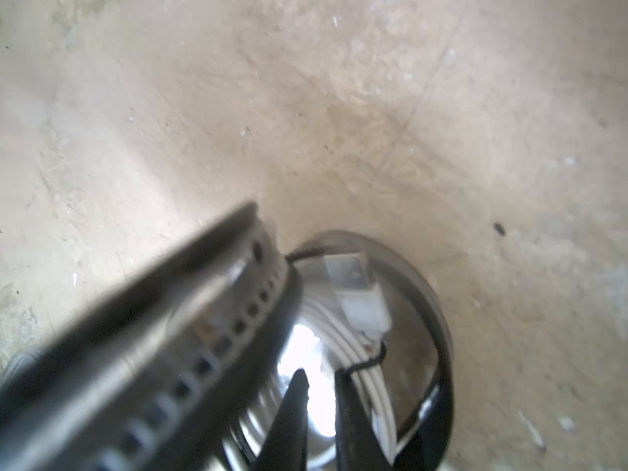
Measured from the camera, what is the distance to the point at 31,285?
8.49 inches

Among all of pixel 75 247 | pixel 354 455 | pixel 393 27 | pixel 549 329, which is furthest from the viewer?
pixel 75 247

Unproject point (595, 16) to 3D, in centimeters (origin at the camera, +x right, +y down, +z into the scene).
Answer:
(8.6, -6.2, 7.9)

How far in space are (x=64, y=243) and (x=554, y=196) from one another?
28.5cm

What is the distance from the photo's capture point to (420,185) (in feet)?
0.32

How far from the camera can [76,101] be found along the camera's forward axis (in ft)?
0.65

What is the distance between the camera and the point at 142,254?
161 millimetres

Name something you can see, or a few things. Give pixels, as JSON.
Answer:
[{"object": "coiled white cable", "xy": [355, 338]}]

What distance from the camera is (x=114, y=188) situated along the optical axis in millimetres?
175

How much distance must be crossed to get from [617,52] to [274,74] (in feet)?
0.40

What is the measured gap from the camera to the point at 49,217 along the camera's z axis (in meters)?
0.21

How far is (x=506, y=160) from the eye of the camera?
8.7 centimetres

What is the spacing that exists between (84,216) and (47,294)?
0.07 meters

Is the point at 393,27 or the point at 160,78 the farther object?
the point at 160,78

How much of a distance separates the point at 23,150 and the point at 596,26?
1.205ft

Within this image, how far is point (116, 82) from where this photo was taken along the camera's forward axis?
178mm

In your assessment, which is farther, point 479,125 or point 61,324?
point 61,324

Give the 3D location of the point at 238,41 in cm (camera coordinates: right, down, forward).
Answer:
(-3.8, -9.3, 13.6)
